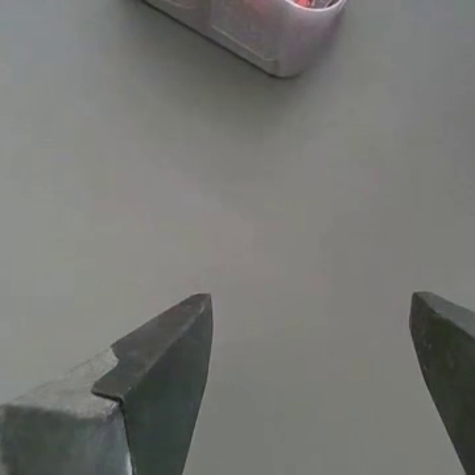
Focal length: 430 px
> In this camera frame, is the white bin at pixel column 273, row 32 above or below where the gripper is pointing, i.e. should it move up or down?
up
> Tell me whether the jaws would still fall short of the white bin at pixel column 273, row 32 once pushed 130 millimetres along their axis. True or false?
True
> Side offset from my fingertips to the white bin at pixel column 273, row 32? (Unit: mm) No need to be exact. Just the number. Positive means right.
-7
